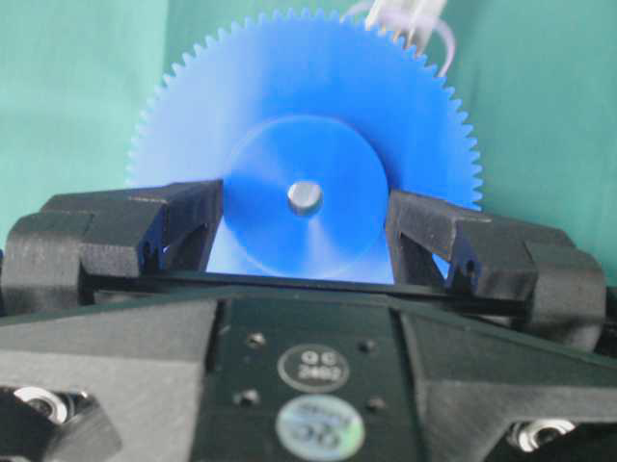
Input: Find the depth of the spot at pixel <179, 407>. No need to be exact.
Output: Close to 83 mm.
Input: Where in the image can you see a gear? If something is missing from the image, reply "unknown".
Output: <308, 168>
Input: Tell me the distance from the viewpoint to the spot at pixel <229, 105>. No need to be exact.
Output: Maybe 176 mm.
